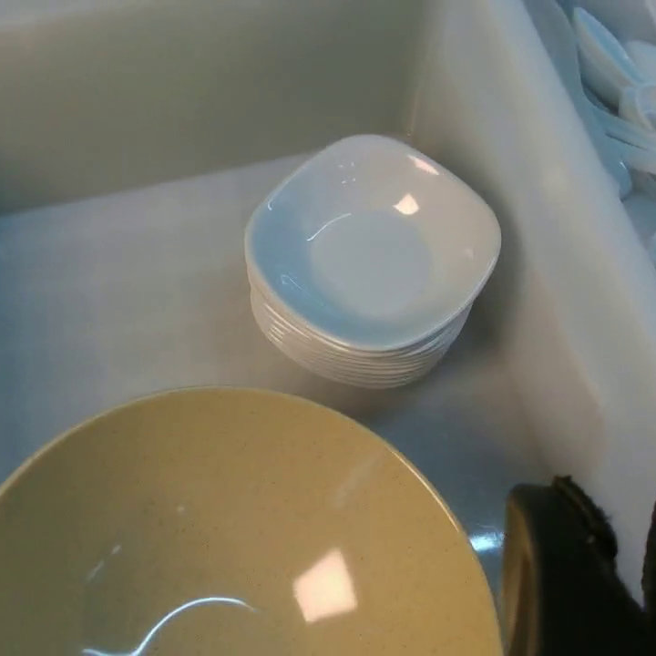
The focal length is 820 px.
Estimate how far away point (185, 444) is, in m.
0.388
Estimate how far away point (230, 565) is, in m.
0.410
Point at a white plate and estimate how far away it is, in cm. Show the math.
Location: (372, 235)
Opposite edges: (286, 180), (460, 311)
Size in pixels = √((460 - 286)² + (311 - 180)²) = 218 px
True size ≈ 12.6 cm
Depth = focal length × true size / size in pixels = 820 × 12.6 / 218 = 47.4 cm
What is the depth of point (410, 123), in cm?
57.9
